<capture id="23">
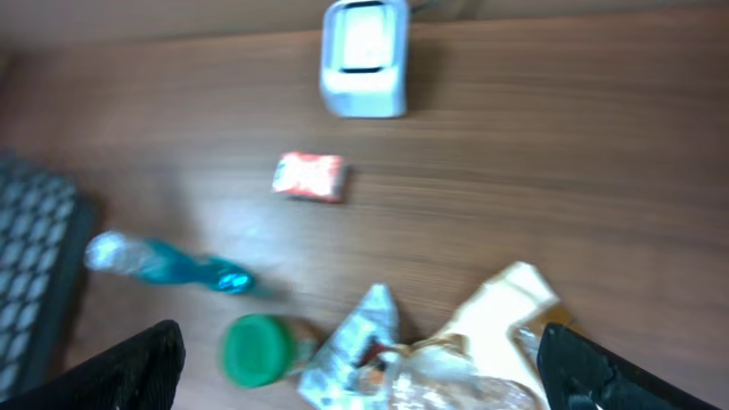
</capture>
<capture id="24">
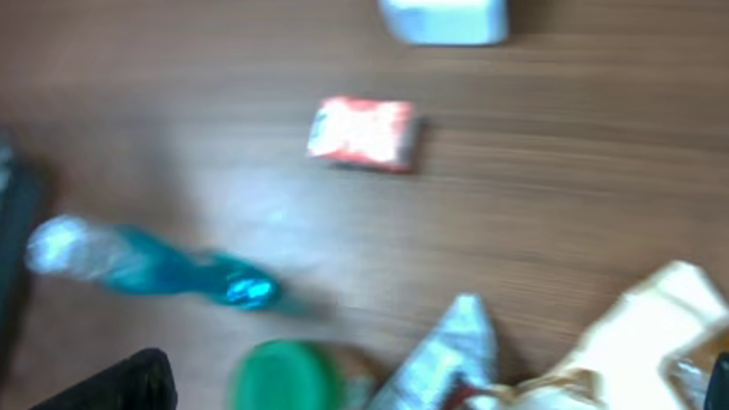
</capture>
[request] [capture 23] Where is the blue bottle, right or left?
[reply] left
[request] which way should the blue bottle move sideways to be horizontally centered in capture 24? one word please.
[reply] right
